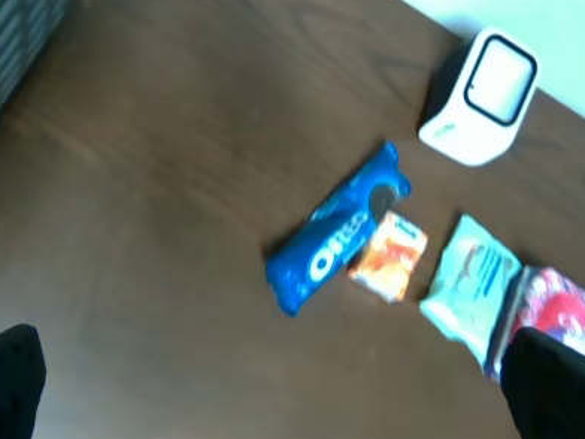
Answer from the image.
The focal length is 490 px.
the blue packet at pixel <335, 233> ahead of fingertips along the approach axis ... 30 cm
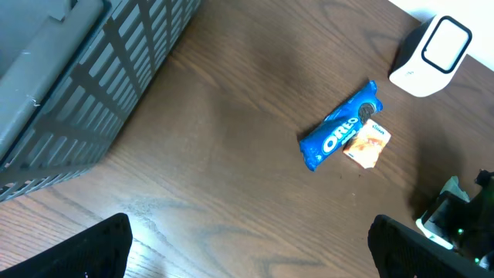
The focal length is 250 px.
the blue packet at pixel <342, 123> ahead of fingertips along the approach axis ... 31 cm
